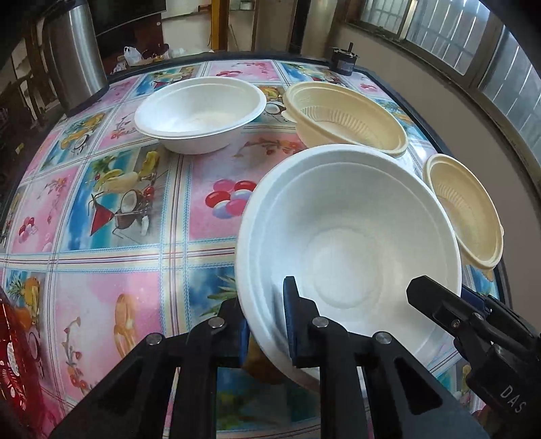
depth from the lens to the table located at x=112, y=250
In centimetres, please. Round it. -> 14 cm.
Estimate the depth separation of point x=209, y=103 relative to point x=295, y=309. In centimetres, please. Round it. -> Close to 12 cm.
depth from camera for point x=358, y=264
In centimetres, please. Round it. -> Roughly 15 cm.
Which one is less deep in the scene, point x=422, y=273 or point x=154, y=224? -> It's point x=422, y=273.
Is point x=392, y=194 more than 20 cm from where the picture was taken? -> nope
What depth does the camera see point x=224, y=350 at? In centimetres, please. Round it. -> Looks like 7 cm.
